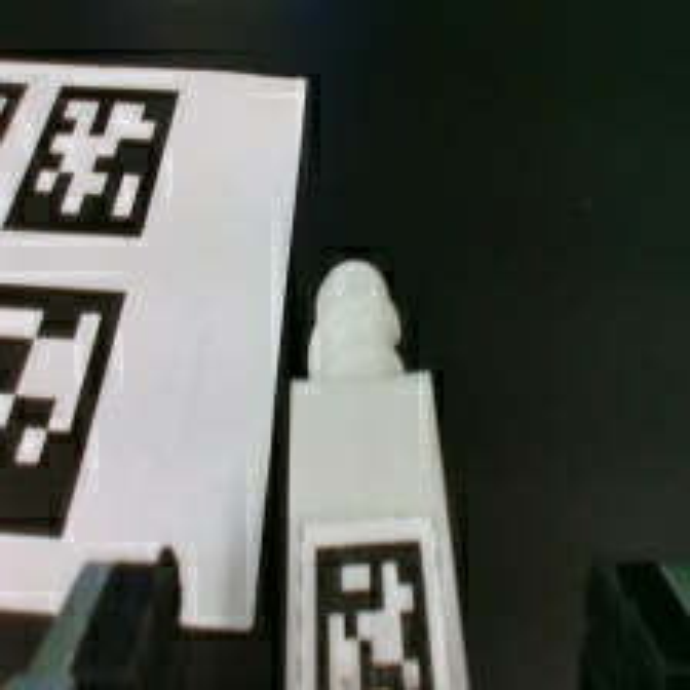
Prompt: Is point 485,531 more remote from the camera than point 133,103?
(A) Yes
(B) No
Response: (B)

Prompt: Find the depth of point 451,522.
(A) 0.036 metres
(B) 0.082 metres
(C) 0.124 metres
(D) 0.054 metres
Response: (C)

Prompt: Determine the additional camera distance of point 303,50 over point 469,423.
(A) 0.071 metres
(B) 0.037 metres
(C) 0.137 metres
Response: (A)

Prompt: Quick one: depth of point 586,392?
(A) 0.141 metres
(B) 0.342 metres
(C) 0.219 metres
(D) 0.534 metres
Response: (A)

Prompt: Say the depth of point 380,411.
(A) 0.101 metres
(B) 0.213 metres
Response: (A)

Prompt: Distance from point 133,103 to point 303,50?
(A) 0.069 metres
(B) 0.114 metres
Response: (A)

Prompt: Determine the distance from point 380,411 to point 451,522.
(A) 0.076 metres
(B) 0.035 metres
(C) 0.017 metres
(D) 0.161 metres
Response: (B)

